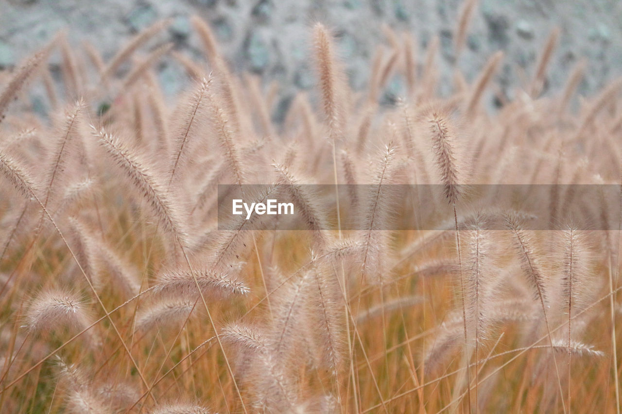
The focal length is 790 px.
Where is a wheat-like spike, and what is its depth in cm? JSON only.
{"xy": [377, 213], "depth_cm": 72.1}
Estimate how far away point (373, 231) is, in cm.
71.9
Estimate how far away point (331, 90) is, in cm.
86.5
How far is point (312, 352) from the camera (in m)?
0.75
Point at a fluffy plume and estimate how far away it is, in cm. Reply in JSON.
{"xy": [142, 183], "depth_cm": 70.7}
